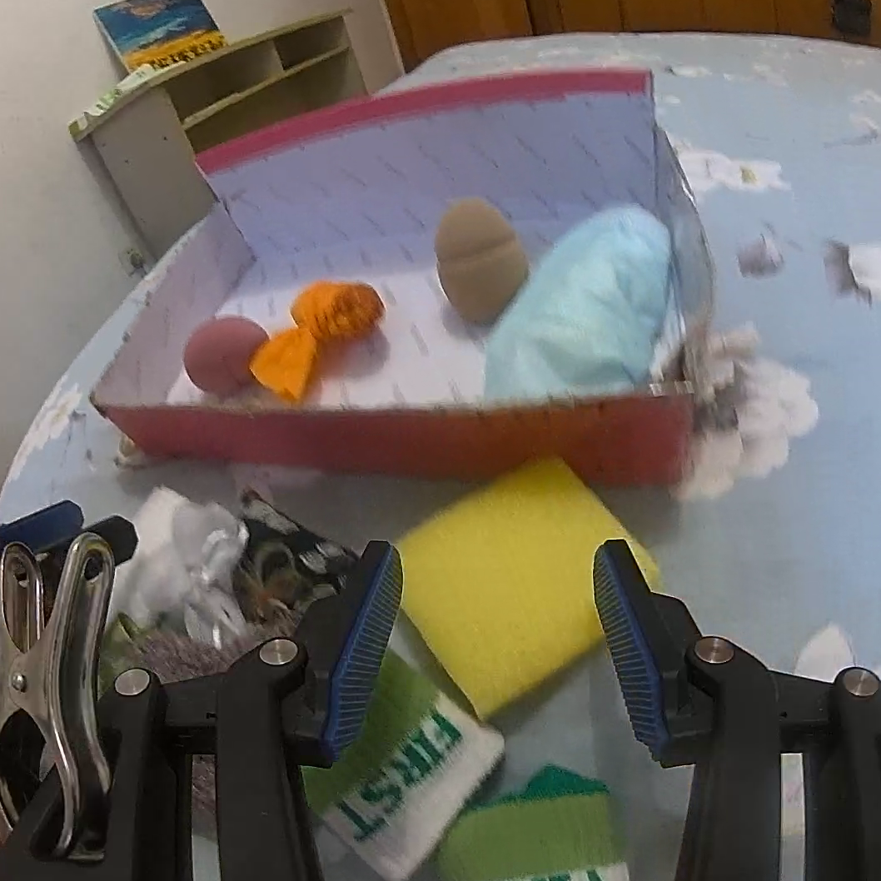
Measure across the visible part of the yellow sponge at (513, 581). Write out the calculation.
True span: about 6.5 cm
Edges: (425, 642), (612, 514)
Span in pixels = sqrt((612 - 425)^2 + (642 - 514)^2) = 227 px
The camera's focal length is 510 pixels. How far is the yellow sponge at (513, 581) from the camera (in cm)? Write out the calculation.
Distance = focal length * true span / span in pixels = 510 * 6.5 / 227 = 14.6 cm
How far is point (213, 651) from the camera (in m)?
0.123
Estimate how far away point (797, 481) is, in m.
0.154
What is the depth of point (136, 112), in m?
0.897
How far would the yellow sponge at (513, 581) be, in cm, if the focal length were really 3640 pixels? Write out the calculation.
Distance = focal length * true span / span in pixels = 3640 * 6.5 / 227 = 104.2 cm
